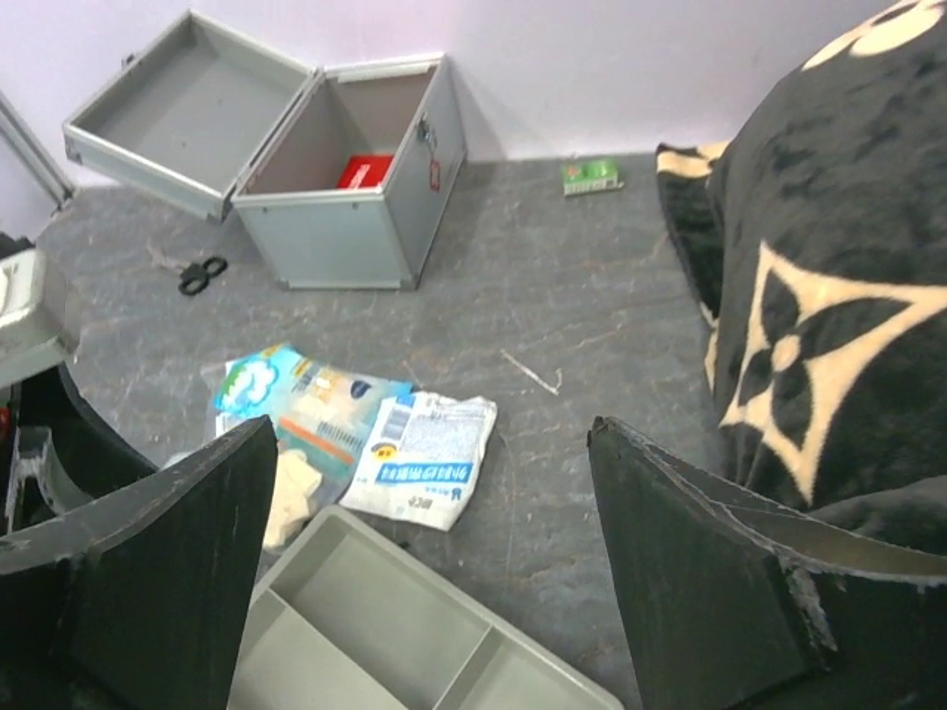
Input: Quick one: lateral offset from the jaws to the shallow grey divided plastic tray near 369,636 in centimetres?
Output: Left by 4.4 cm.
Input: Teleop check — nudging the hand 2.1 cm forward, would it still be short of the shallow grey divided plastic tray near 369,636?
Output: Yep.
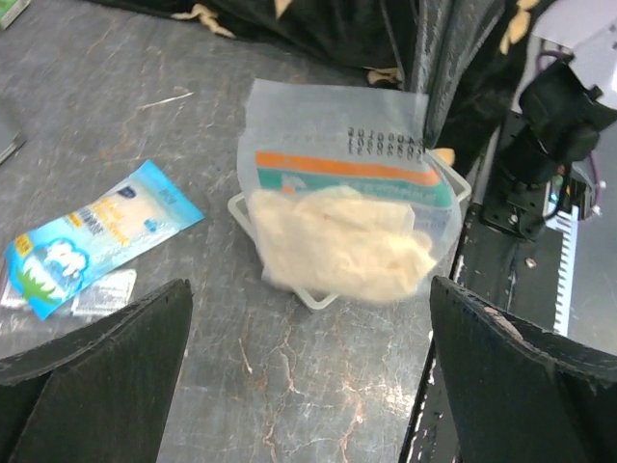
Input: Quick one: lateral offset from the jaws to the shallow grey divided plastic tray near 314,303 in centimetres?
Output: Right by 0.3 cm.
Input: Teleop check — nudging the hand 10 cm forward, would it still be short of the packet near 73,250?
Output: Yep.
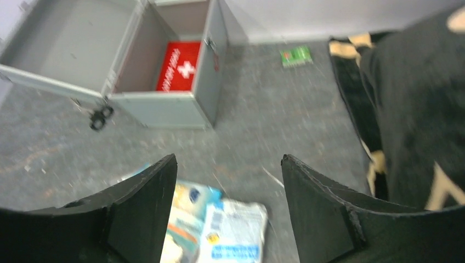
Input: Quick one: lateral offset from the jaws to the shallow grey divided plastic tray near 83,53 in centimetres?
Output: Left by 27.9 cm.
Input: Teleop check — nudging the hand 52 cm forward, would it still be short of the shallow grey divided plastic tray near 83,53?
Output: Nope.
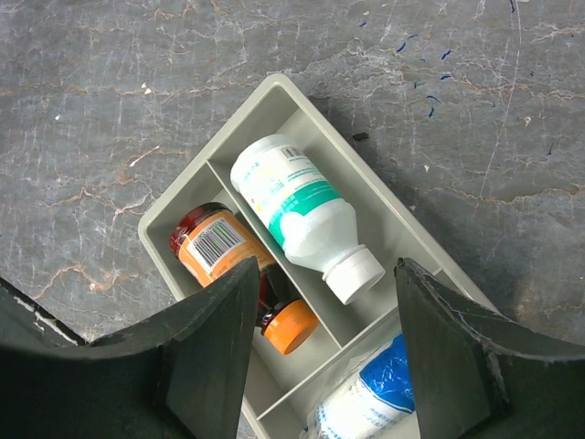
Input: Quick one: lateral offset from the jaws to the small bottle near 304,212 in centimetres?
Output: Left by 1.2 cm.
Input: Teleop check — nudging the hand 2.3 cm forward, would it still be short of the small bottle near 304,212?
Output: Yep.
